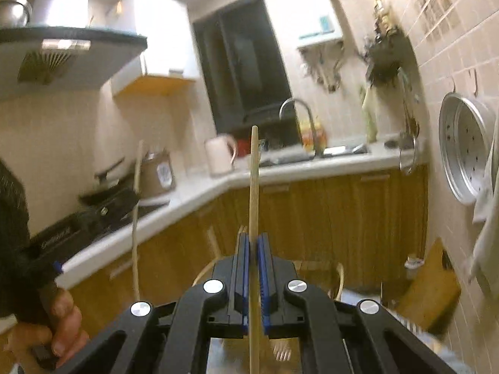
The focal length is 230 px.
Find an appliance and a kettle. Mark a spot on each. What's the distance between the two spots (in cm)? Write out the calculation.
Appliance: pixel (84, 58), depth ≈ 70.1 cm
Kettle: pixel (218, 148), depth ≈ 138.9 cm
Difference in the image plane ≈ 63.0 cm
Depth difference = 138.9 - 70.1 = 68.8 cm
Total distance = √(difference in the image plane² + depth difference²) = √(63.0² + 68.8²) = 93.3 cm
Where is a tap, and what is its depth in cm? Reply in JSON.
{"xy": [293, 101], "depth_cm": 136.9}
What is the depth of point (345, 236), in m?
1.110
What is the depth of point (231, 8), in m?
1.509
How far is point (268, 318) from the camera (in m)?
0.068
